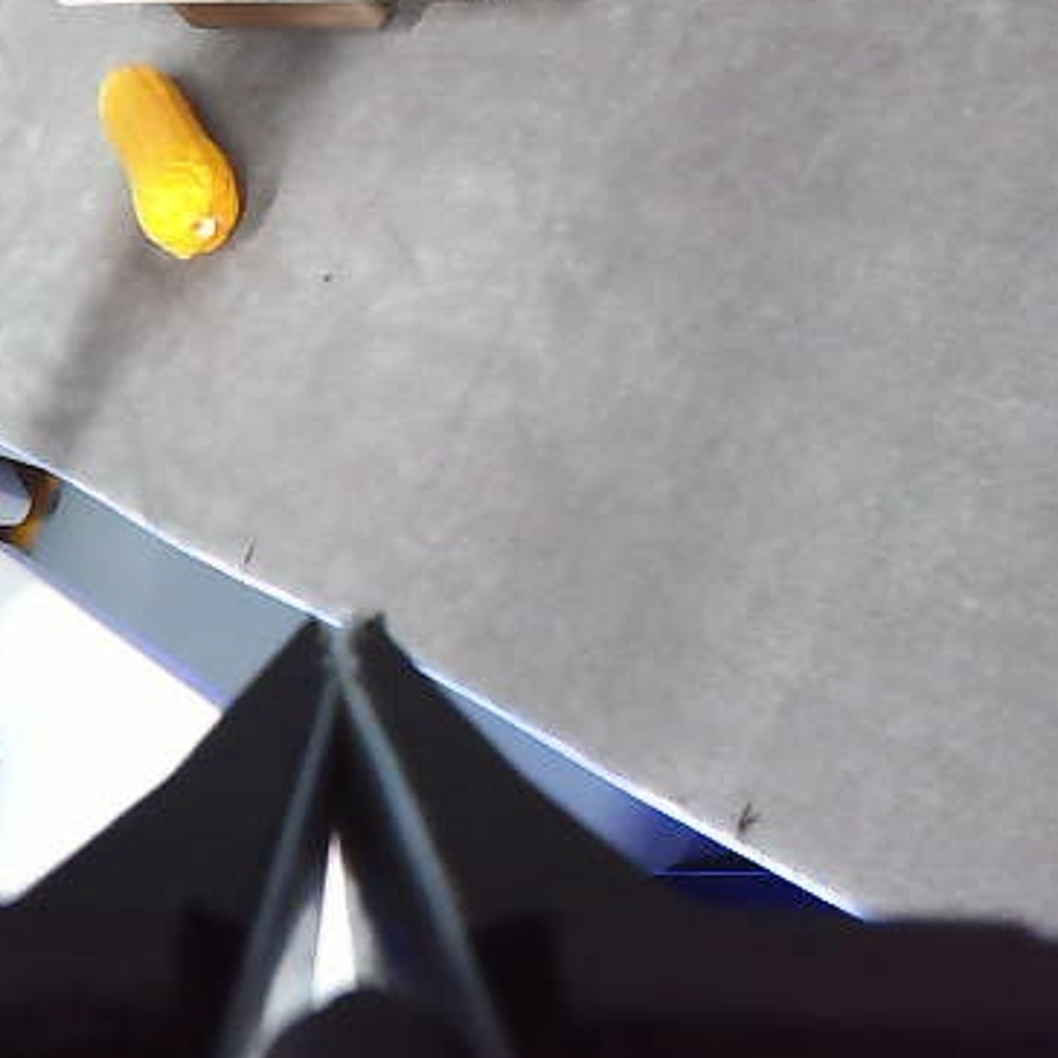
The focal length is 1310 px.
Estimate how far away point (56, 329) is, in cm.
64.4
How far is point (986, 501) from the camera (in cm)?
34.2
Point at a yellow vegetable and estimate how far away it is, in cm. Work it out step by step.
Position in the image: (184, 181)
Edges: (127, 172), (211, 141)
Size in pixels = sqrt((211 - 127)^2 + (172 - 141)^2) = 90 px
Real size ≈ 4.0 cm
Distance = focal length * real size / size in pixels = 1310 * 4.0 / 90 = 58.2 cm
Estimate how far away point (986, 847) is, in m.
0.32
